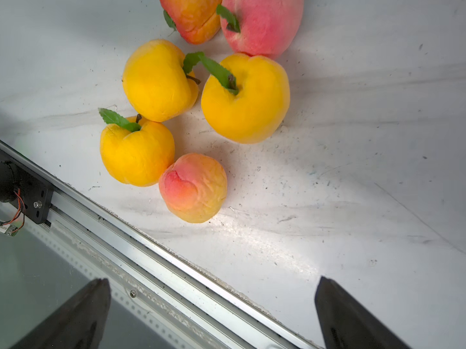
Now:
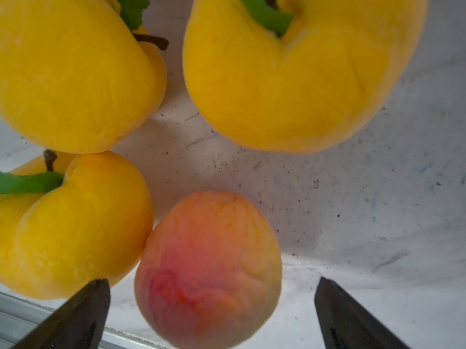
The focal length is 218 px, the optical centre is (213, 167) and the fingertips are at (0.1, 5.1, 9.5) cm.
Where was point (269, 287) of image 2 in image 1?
[216, 192]
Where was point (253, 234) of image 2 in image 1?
[214, 172]
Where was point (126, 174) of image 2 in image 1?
[167, 135]
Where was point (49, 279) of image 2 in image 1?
[128, 164]
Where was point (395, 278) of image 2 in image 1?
[287, 229]
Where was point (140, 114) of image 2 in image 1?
[181, 109]
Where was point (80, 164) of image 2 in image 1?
[149, 124]
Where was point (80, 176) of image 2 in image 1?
[148, 128]
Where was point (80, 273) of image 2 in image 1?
[139, 166]
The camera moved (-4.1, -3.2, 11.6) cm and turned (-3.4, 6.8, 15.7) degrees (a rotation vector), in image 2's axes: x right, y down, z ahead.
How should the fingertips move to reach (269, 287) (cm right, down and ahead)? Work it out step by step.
Same point in image 1: (216, 192)
Lens distortion: small
With the camera's turn undone = (216, 192) rotated by (3.4, -6.8, -15.7) degrees = (195, 181)
Disparity in y = 181 - 287 = -106 px
Pixels from centre = 181 - 167 = 14 px
Depth = (focal length * move down - pixels from centre * move ahead) / disparity = (218 * (-3.2) - 14 * 11.6) / (-106) = (-697.6 - 162.4) / (-106) = -860 / (-106) = 8.1 cm
Right of the camera ~ 2.1 cm
Down from the camera ~ 4.2 cm
From the fingertips = (right, down, depth) - fingertips = (2.1, 4.2, 8.1) - (0.1, 5.1, 9.5) = (2.0, -0.9, -1.4) cm
Between the fingers? maybe
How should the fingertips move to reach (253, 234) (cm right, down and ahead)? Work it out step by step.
Same point in image 1: (214, 172)
Lens distortion: small
With the camera's turn undone = (214, 172) rotated by (3.4, -6.8, -15.7) degrees = (188, 162)
Disparity in y = 162 - 234 = -72 px
Pixels from centre = 162 - 167 = -5 px
Depth = (focal length * move down - pixels from centre * move ahead) / disparity = (218 * (-3.2) - (-5) * 11.6) / (-72) = (-697.6 - (-58)) / (-72) = -639.6 / (-72) = 8.9 cm
Right of the camera = (x - centre x) * depth / focal length = (253 - 213) * 8.9 / 218 = 1.6 cm
Down from the camera = (y - centre y) * depth / focal length = (234 - 167) * 8.9 / 218 = 2.7 cm
From the fingertips = (right, down, depth) - fingertips = (1.6, 2.7, 8.9) - (0.1, 5.1, 9.5) = (1.5, -2.4, -0.6) cm
Between the fingers? no
